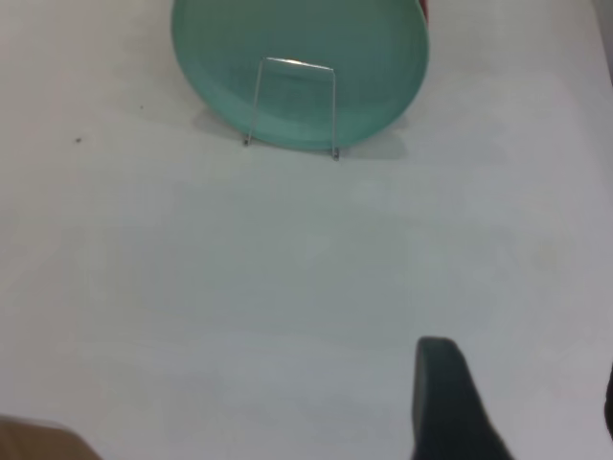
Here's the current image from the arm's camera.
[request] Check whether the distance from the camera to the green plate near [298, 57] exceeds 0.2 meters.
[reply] Yes
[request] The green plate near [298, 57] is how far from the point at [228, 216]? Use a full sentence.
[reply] distance from the point at [228, 216] to the green plate near [298, 57] is roughly 0.160 meters
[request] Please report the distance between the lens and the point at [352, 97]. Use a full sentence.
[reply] The image puts the point at [352, 97] at a depth of 0.540 meters.
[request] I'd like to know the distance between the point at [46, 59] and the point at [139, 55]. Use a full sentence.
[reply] Measured point to point, the point at [46, 59] and the point at [139, 55] are 0.089 meters apart.
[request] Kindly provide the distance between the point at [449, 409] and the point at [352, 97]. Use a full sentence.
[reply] The straight-line distance between the point at [449, 409] and the point at [352, 97] is 0.473 meters.
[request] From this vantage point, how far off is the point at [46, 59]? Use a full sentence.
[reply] The image puts the point at [46, 59] at a depth of 0.581 meters.
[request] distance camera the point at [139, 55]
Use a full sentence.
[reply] From where the picture was taken, the point at [139, 55] is about 0.594 meters away.
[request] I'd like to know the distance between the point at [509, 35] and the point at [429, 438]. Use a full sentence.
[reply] Between the point at [509, 35] and the point at [429, 438], the distance is 0.650 meters.
